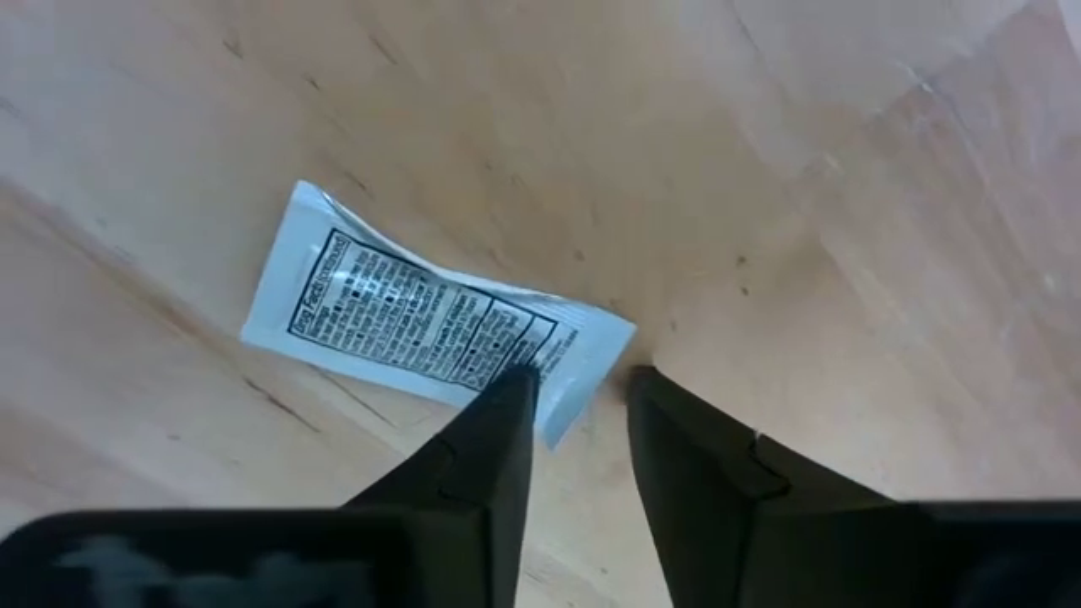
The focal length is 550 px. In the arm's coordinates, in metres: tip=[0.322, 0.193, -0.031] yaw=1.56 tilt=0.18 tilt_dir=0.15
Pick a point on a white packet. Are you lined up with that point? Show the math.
White packet: at (411, 326)
Going straight down, the gripper lands at: (590, 392)
Offset right in the picture ≈ -0.033 m
Offset up in the picture ≈ 0.018 m
Picture right, in the arm's axes = (cos(yaw), sin(yaw)) = (cos(1.56), sin(1.56)) = (0.011, 1.000)
Picture up, in the arm's axes = (-sin(yaw), cos(yaw)) = (-1.000, 0.011)
Move = offset right × picture right + offset up × picture up = -0.033 × (0.011, 1.000) + 0.018 × (-1.000, 0.011) = (-0.018, -0.033) m
Goal = tip + move = (0.322, 0.193) + (-0.018, -0.033) = (0.304, 0.160) m
Length of the move = √((-0.018)² + (-0.033)²) = 0.038 m
Lined up (within 0.02 m)? 0.038 ≥ 0.02, so no
